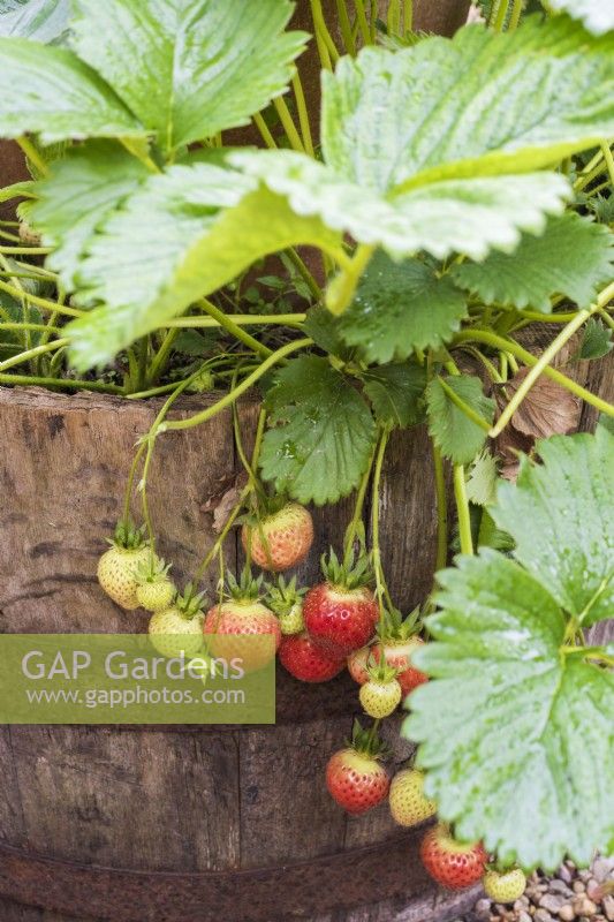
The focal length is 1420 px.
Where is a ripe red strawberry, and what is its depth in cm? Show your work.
Position in the image: (341, 606)
Edge pixels: (338, 652), (349, 561)
Apparent span = √((349 − 338)² + (652 − 561)²) = 92 px
True span ≈ 4.2 cm
Depth = focal length × true span / apparent span = 1420 × 4.2 / 92 = 64.8 cm
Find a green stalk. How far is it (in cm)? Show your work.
Position in the image: (239, 387)
Edge pixels: (160, 431), (310, 339)
Apparent span = √((310 − 160)² + (431 − 339)²) = 176 px
True span ≈ 7.9 cm
Depth = focal length × true span / apparent span = 1420 × 7.9 / 176 = 63.7 cm
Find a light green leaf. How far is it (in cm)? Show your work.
Position in the image: (414, 209)
Edge pixels: (229, 160), (559, 211)
Apparent span = √((559 − 229)² + (211 − 160)²) = 334 px
True span ≈ 10.2 cm
Depth = focal length × true span / apparent span = 1420 × 10.2 / 334 = 43.4 cm
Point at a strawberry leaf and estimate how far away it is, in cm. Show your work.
Position in the image: (177, 251)
Edge pixels: (67, 327), (267, 191)
Apparent span = √((267 − 67)² + (327 − 191)²) = 242 px
True span ≈ 7.8 cm
Depth = focal length × true span / apparent span = 1420 × 7.8 / 242 = 45.8 cm
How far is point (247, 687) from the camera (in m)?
0.744
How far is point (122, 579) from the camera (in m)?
0.667
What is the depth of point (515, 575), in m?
0.545
